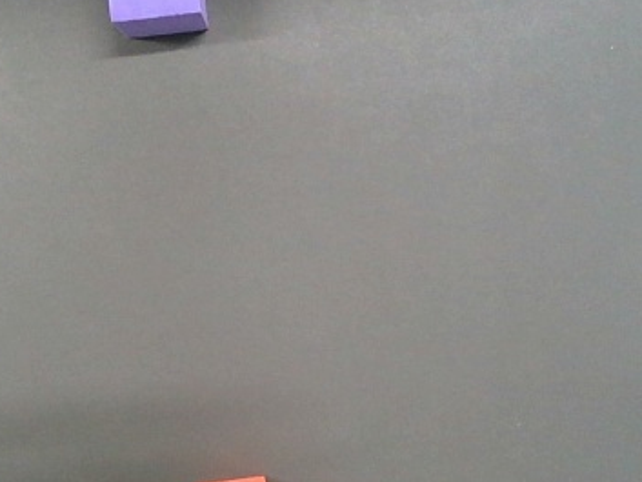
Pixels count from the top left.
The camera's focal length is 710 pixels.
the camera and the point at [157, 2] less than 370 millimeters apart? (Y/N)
N
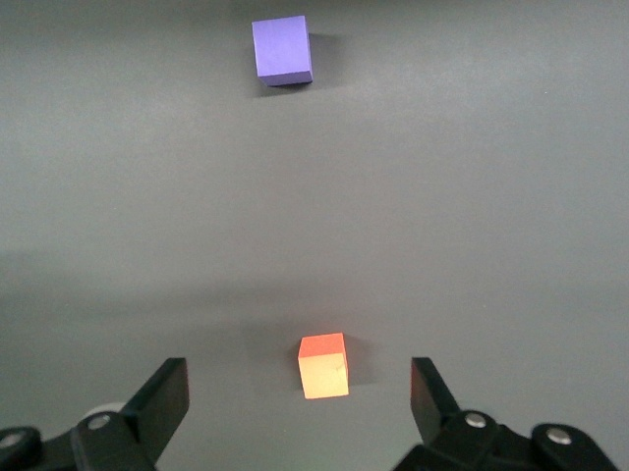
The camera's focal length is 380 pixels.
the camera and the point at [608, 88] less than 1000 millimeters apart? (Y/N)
Y
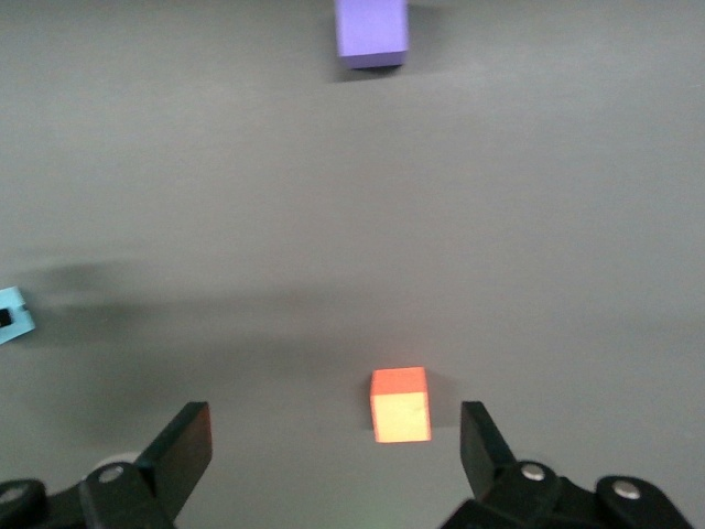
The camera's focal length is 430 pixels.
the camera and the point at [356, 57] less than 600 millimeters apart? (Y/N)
Y
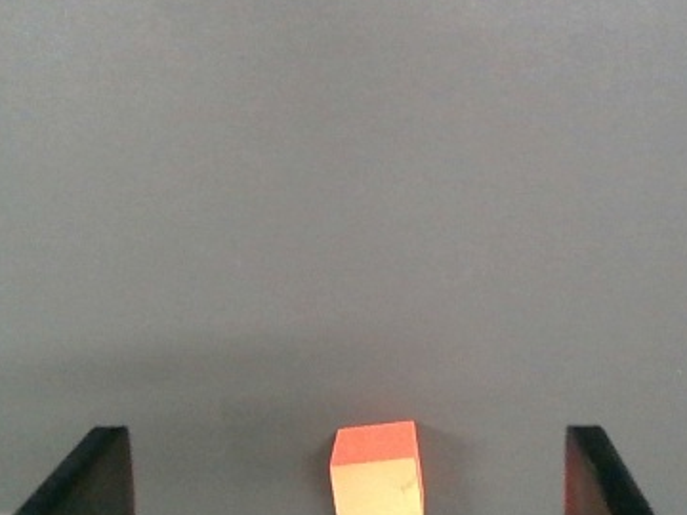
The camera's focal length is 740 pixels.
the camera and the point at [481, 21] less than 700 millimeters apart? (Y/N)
Y
